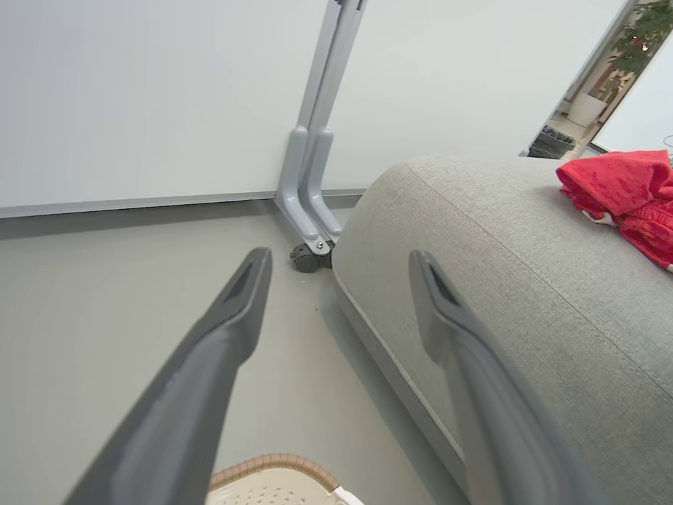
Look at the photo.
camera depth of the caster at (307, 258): 0.706 metres.
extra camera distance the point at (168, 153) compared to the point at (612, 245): 0.199 metres.
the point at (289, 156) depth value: 0.725 metres.
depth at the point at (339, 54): 0.641 metres.
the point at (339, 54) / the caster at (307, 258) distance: 0.401 metres.
